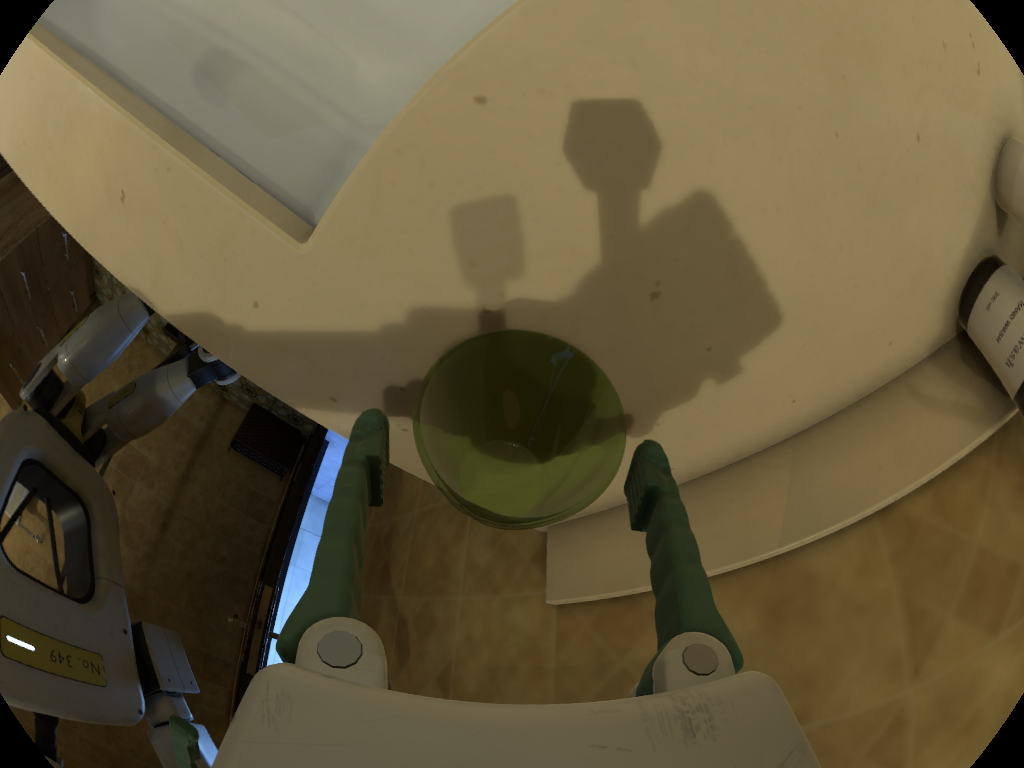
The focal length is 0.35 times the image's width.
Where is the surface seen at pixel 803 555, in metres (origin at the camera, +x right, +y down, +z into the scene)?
(0.211, 0.124, 0.179)

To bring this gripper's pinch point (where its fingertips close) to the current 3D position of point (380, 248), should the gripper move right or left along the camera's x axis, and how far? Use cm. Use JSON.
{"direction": "left", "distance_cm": 5.4}

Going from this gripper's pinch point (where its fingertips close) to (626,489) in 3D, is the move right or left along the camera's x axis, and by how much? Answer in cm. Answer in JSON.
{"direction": "right", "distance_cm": 5.8}

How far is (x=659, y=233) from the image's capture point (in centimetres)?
12.4

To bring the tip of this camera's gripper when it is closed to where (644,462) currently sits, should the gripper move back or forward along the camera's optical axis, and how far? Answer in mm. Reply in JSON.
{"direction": "back", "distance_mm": 19}

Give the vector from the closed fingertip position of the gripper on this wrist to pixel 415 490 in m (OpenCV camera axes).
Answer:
(-0.176, 0.160, 0.451)

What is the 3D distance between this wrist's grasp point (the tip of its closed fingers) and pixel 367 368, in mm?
93

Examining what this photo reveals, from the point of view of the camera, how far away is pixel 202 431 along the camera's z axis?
140.5 centimetres

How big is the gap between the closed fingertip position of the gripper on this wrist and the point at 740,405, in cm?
14.8

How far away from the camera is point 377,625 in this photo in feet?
1.57

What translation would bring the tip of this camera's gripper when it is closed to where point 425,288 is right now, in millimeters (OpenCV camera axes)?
(-38, -77, -23)

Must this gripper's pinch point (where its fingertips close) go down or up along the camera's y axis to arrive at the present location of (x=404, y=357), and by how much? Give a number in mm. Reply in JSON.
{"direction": "up", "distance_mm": 49}

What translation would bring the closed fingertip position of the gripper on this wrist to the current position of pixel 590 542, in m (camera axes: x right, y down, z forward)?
(0.073, 0.112, 0.134)

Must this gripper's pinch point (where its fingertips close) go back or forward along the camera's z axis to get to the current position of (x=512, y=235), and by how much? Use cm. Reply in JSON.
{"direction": "back", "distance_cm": 4.3}

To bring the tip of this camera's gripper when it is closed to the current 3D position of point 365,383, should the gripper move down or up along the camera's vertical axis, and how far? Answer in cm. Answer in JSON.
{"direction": "up", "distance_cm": 3.5}

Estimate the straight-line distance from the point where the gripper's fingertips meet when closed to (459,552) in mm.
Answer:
345

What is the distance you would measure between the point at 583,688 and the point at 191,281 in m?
0.42

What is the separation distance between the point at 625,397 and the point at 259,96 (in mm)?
299

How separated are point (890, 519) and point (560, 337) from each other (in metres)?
0.27

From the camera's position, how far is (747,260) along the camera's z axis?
0.414 ft
